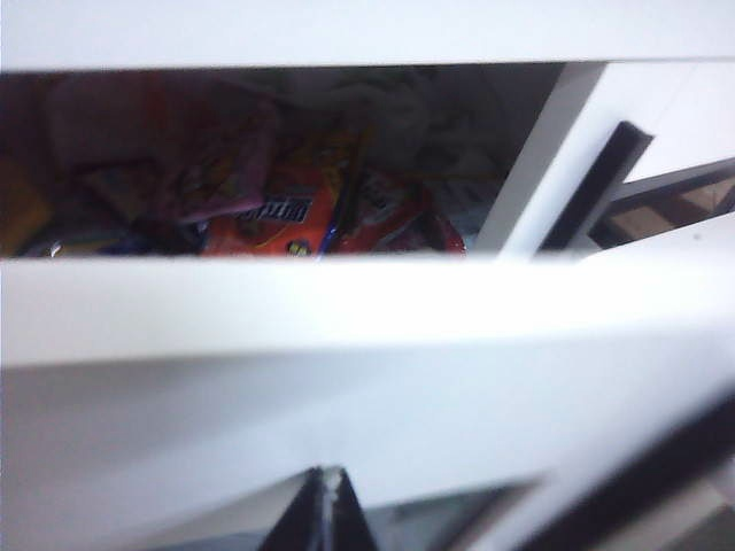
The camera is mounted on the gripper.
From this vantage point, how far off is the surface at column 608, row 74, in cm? 21.2 centimetres, roughly.
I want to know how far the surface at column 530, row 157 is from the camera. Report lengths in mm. I'd say 248 millimetres.
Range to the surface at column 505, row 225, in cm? It's 27.0 centimetres away.
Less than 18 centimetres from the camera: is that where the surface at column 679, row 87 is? nope
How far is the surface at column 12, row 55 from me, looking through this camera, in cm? Close to 10.9 centimetres.
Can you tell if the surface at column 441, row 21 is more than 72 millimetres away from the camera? yep
